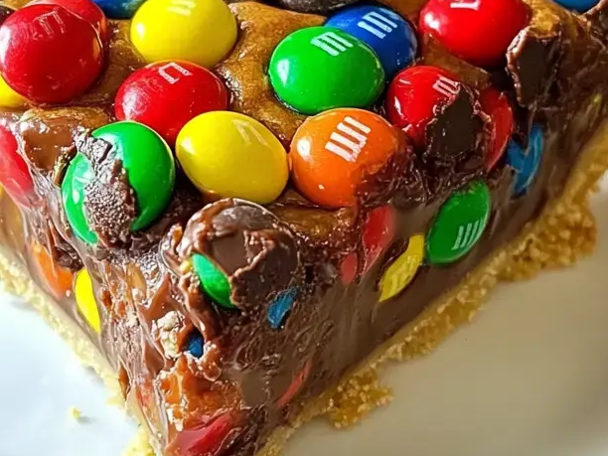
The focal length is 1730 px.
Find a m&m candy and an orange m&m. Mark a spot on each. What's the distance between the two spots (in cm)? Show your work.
M&m candy: at (137, 171), depth: about 19.3 cm
Orange m&m: at (342, 154), depth: about 19.9 cm
Offset across the image: about 2.3 cm
Depth offset = 19.9 - 19.3 = 0.6 cm
Straight-line distance = sqrt(offset across the image^2 + depth offset^2) = sqrt(2.3^2 + 0.6^2) = 2.4 cm
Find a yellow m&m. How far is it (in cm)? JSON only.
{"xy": [232, 157], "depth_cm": 19.6}
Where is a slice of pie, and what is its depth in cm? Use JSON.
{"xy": [253, 64], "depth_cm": 21.4}
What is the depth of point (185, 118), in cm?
20.3
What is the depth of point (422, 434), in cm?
22.2
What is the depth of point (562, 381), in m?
0.228
